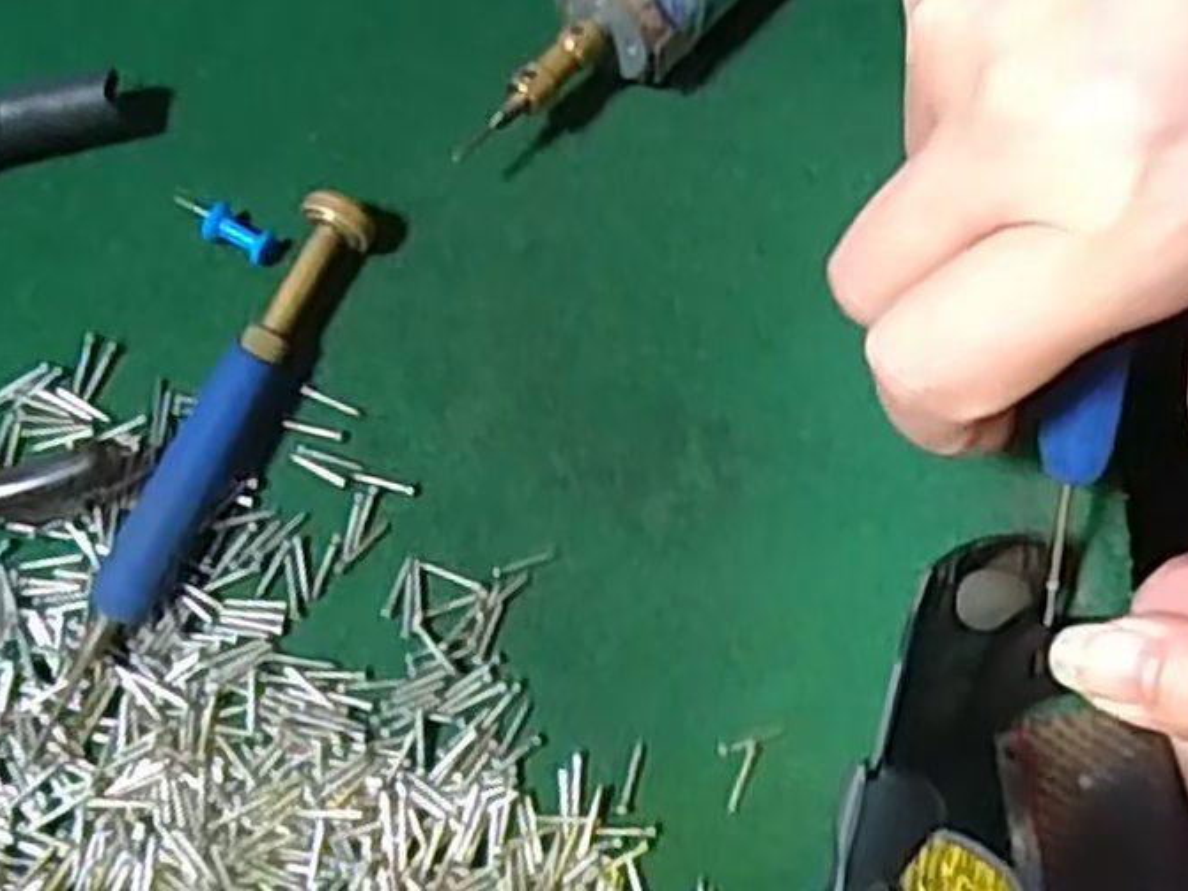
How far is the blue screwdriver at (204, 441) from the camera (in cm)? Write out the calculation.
Edge pixels: (350, 195), (68, 692)
Physical size parallel to the image plane ≈ 10.5 cm
Apparent size = √((350 − 68)² + (692 − 195)²) = 571 px
Focal length ≈ 1310 px
Depth = focal length × physical size ÷ apparent size = 1310 × 10.5 ÷ 571 = 24.1 cm
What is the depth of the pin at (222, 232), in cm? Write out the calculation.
Edge pixels: (174, 199), (280, 254)
Physical size parallel to the image plane ≈ 2.4 cm
Apparent size = √((280 − 174)² + (254 − 199)²) = 119 px
Depth = focal length × physical size ÷ apparent size = 1310 × 2.4 ÷ 119 = 26.4 cm
